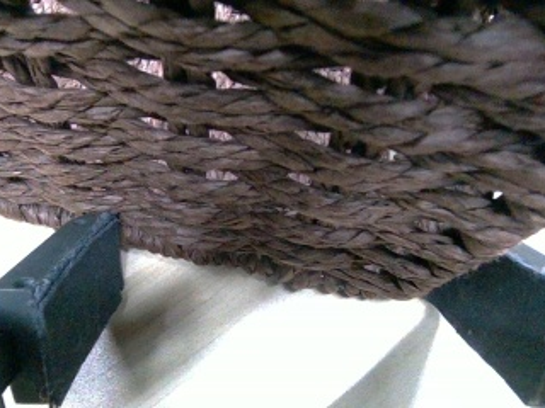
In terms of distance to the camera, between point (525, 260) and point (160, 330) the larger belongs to point (160, 330).
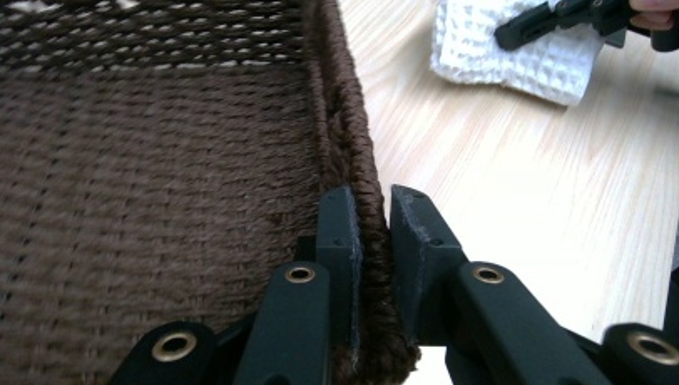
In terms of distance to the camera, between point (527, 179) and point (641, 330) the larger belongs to point (527, 179).
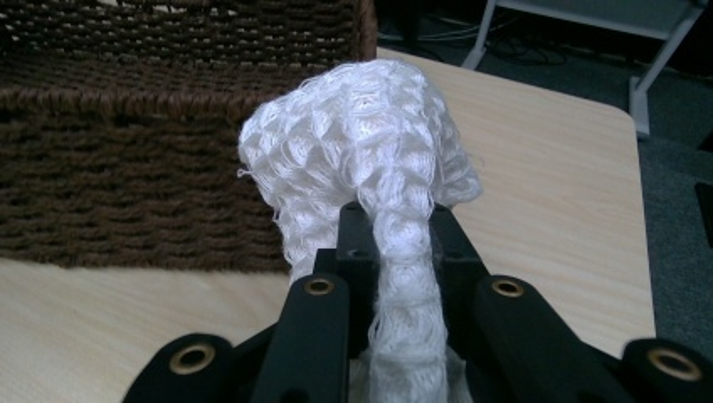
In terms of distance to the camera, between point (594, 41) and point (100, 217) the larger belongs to point (594, 41).
